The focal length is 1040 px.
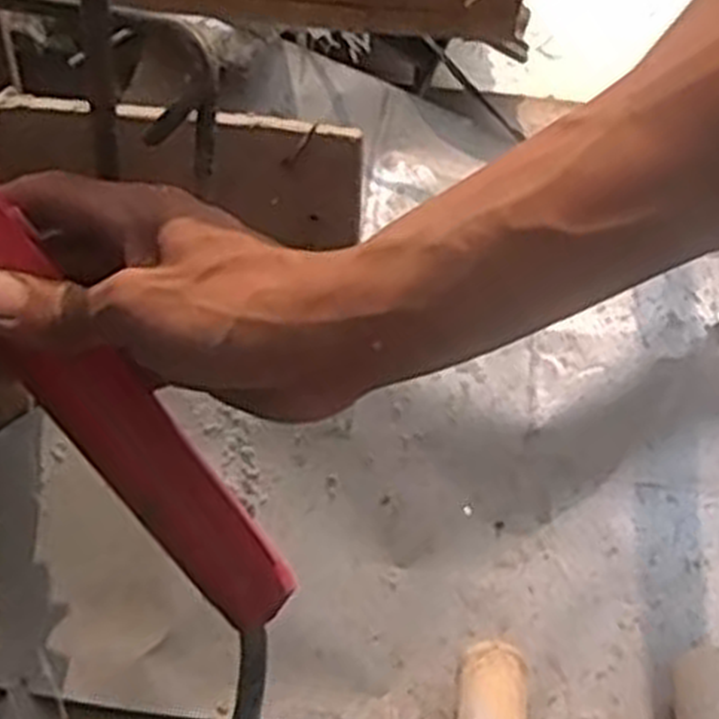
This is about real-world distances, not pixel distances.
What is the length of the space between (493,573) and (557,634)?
118 millimetres

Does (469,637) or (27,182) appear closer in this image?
(27,182)

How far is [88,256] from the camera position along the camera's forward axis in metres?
0.382

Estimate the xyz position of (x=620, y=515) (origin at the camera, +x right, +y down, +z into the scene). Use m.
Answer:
(0.368, 0.218, 1.442)

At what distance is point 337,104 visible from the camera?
57.95 inches

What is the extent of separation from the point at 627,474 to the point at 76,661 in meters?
0.775

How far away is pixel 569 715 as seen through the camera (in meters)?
1.395

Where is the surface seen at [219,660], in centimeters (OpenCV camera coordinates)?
(-17.2, 37.7, 135.1)

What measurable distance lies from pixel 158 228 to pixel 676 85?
0.173 m

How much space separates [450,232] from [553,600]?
118.1 centimetres

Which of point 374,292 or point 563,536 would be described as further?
point 563,536

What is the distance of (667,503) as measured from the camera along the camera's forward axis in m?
1.447

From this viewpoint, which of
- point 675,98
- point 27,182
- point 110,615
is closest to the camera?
point 675,98

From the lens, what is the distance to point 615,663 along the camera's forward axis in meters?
1.396

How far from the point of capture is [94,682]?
1381mm

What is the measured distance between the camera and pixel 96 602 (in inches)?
55.05

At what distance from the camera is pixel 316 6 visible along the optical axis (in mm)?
648

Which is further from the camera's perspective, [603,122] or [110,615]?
[110,615]

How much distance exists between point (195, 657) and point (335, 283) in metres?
1.119

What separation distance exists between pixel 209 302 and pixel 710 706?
1.129m

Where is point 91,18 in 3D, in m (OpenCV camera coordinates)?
(-0.093, -0.120, 0.370)

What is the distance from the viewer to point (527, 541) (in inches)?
56.66

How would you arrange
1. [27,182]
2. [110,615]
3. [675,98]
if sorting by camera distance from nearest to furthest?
[675,98], [27,182], [110,615]
